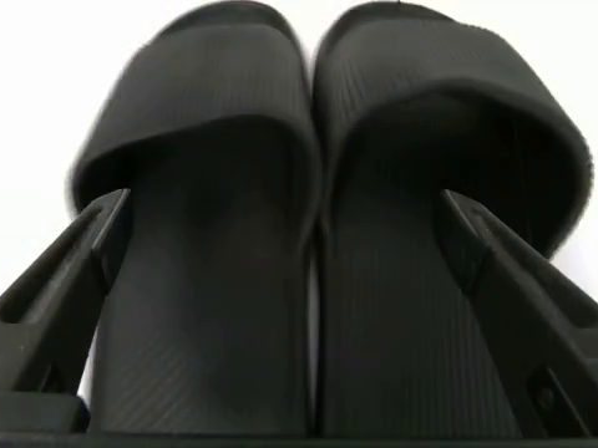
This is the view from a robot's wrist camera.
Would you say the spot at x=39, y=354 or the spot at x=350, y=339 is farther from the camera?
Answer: The spot at x=350, y=339.
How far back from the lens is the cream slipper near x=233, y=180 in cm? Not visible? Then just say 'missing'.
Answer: missing
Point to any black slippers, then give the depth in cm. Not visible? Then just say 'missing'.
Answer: x=211, y=286, 15.1cm
